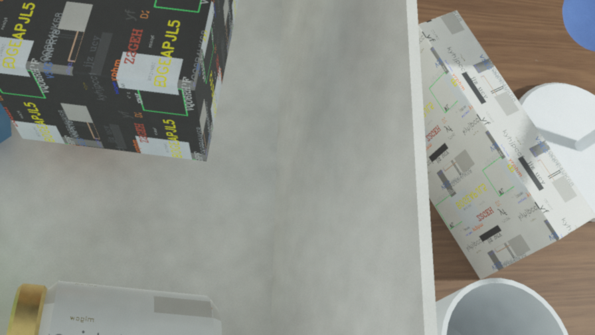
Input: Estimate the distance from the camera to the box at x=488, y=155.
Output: 49.4 cm
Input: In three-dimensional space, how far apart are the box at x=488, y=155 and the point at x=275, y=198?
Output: 15.1 cm
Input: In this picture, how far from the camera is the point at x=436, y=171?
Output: 54.7 cm
